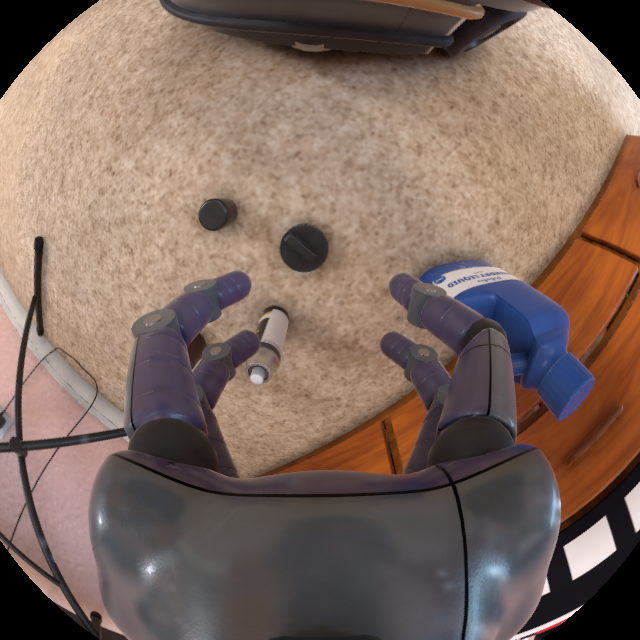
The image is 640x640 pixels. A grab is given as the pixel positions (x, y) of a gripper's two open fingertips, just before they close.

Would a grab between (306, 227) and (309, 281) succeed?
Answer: No

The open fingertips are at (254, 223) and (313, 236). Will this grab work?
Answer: No

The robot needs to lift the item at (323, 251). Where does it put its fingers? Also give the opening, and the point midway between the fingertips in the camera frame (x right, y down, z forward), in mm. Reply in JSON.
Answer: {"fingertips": [[275, 238], [334, 255]], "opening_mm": 89, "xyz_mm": [-22, -106, 327]}

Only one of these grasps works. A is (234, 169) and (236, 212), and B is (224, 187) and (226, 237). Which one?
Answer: B

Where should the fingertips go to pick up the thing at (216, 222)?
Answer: [[218, 191], [224, 234]]

